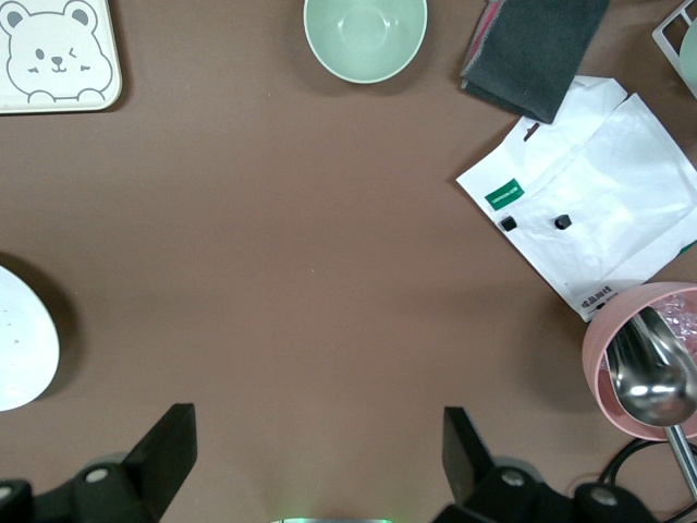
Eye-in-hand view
### Distance of the metal spoon seen at (653,381) from the lens, in centimetres?
49.8 centimeters

### What's the straight distance from the pink bowl seen at (596,353) over to the metal spoon seen at (653,381), in centimetres?
8.9 centimeters

### the camera and the white paper bag seen at (588,196) more than 30 centimeters apart?
yes

### How far is the pink bowl seen at (596,353) from where the picture was taken, in centimetres?
48.2 centimeters

### Need depth of the spot at (486,301) from the camera. [centimetres]
55.0 centimeters

### Report the depth value at the spot at (533,396). [centimetres]
59.2 centimeters

### the depth at the spot at (164,24), in centimetres?
45.5 centimeters

### How far would I have to move to get from the spot at (533,396) to the white paper bag seen at (588,196) in a straight line, in centimetres?
28.4 centimeters

